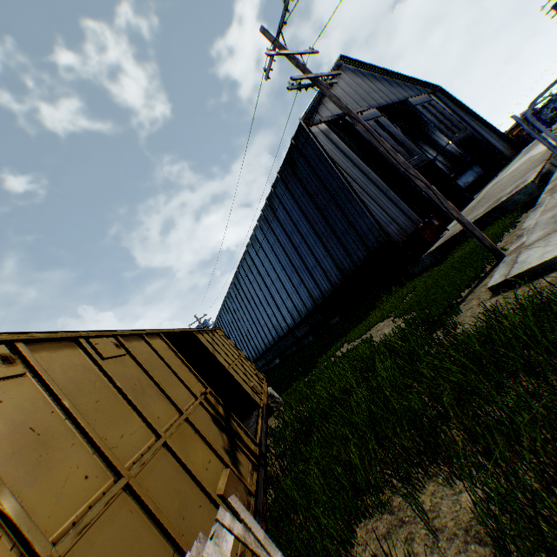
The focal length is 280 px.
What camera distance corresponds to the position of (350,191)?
1577 cm

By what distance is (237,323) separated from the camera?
38750 millimetres

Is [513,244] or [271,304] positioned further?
[271,304]

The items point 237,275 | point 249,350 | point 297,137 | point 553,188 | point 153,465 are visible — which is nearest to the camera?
point 153,465

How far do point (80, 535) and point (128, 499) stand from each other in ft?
1.69

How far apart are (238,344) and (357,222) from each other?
1158 inches

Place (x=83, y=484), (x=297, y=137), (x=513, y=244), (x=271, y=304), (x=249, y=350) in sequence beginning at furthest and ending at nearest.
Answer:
(x=249, y=350), (x=271, y=304), (x=297, y=137), (x=513, y=244), (x=83, y=484)

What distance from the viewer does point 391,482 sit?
10.2ft

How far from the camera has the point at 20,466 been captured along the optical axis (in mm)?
1829

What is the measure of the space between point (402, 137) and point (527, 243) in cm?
1896

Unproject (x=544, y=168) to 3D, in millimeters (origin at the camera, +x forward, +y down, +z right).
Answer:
(10422, -4120, 9950)

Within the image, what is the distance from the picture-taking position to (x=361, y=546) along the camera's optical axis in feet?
9.15

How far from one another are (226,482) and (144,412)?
4.57 ft

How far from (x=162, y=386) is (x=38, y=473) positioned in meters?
2.27

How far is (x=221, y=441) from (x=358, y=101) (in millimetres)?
25671

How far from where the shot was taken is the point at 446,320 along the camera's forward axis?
17.7 ft

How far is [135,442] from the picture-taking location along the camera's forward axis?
2.87m

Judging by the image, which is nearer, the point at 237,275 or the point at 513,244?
the point at 513,244

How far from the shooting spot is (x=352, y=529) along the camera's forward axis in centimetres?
292

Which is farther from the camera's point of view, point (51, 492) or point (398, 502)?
point (398, 502)

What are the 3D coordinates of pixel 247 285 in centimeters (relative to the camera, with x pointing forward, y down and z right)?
(3191, 75, -354)

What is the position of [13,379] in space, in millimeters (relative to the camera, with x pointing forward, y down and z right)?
(2287, 826, -2176)

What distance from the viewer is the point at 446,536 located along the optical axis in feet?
7.46
